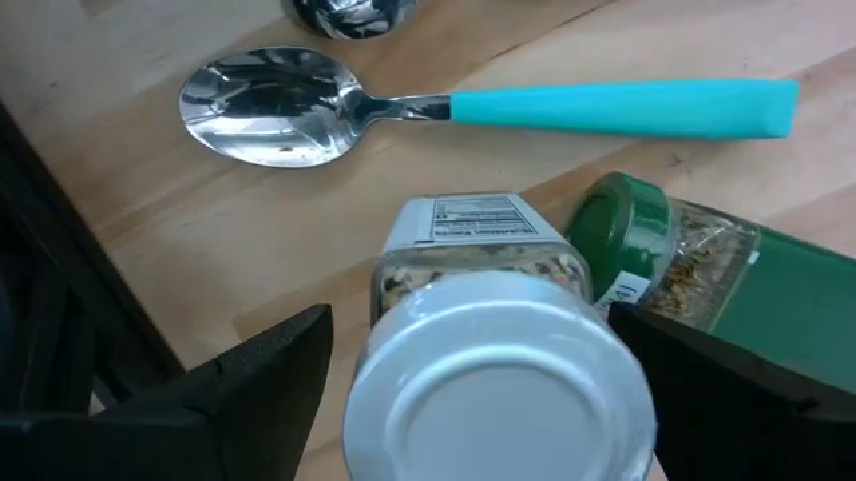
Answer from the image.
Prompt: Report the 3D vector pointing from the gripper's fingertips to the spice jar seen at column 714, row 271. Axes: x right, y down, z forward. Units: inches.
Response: (2.7, -0.5, 0.5)

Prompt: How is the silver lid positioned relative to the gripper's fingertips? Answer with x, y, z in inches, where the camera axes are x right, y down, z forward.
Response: (0.0, 0.1, -2.0)

